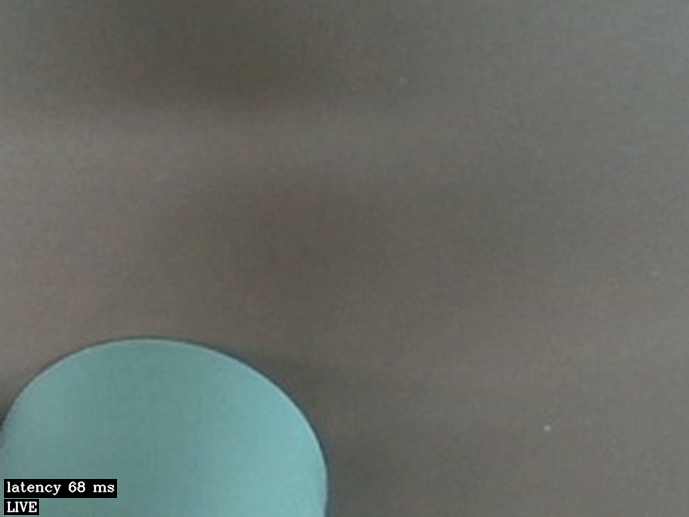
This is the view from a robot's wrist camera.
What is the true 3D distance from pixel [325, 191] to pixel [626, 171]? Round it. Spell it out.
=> Two inches
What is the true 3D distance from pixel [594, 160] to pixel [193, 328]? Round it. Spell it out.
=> Three inches
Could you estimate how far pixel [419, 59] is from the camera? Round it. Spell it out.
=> Eight inches
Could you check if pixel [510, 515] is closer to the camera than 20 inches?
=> Yes
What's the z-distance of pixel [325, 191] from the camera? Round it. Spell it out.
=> Eight inches
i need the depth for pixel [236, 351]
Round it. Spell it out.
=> Eight inches
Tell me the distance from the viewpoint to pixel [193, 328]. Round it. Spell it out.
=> Eight inches
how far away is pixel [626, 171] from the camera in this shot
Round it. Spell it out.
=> Eight inches
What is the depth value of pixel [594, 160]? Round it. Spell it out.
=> Eight inches
